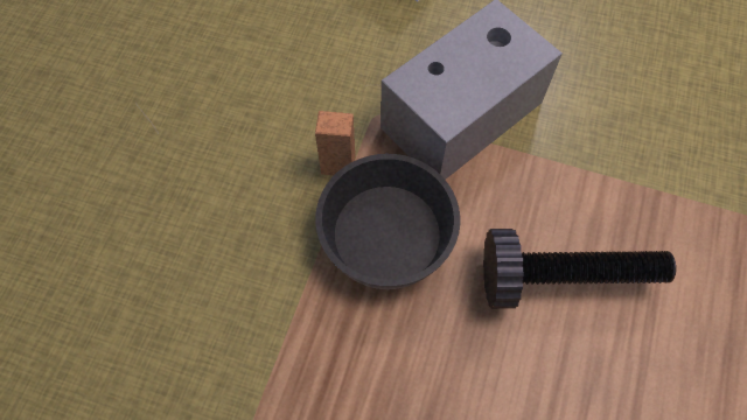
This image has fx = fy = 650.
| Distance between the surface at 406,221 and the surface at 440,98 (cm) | 8.3 |
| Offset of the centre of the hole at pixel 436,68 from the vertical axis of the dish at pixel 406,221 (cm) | 9.6 |
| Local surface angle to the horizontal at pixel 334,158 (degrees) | 90 |
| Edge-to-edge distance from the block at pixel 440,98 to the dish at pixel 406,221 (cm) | 0.6 |
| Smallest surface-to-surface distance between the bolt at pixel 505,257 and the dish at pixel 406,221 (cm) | 1.7 |
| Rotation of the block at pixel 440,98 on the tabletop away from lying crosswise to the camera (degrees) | 41 |
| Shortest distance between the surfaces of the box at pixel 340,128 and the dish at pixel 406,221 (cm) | 0.4 |
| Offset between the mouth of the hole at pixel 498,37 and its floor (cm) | 1.4 |
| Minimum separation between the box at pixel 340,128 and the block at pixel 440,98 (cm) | 2.9 |
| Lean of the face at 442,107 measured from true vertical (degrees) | 90 |
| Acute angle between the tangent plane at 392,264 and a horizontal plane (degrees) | 0 |
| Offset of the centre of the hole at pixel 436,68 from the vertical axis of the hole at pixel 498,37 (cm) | 4.9 |
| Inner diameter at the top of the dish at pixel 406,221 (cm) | 8.1 |
